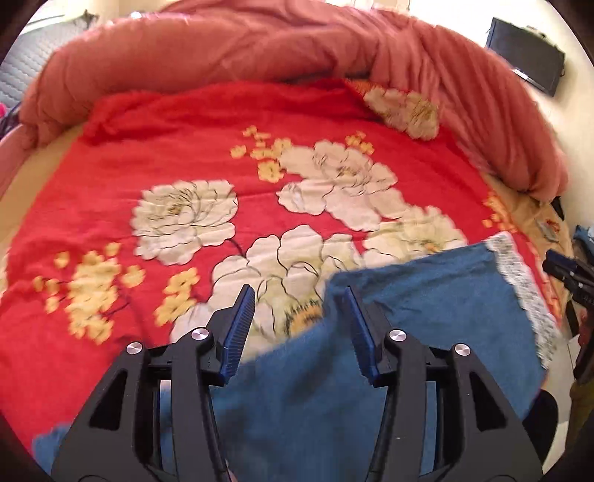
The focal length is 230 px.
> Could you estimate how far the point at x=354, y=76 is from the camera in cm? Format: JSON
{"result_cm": 38.8}
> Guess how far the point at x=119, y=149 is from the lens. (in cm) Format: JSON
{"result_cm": 25.7}
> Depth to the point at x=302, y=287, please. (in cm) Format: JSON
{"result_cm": 17.3}
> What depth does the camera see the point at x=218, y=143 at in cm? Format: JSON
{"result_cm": 28.8}
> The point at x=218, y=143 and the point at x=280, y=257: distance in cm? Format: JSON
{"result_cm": 20.2}
